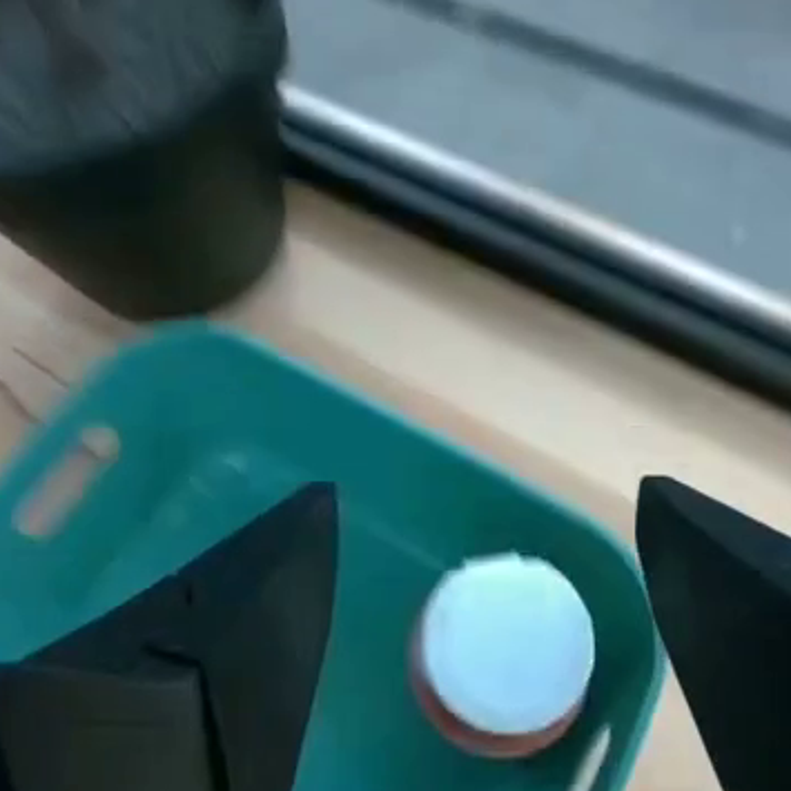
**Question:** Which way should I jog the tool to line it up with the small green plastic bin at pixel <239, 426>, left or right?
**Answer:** left

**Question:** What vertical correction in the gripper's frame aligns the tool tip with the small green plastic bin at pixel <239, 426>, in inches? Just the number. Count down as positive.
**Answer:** 1.2

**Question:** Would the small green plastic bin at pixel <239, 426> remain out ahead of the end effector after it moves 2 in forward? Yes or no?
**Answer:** Yes.

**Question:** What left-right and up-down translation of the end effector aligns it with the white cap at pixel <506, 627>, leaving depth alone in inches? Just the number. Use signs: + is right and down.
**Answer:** 0.0, 0.7

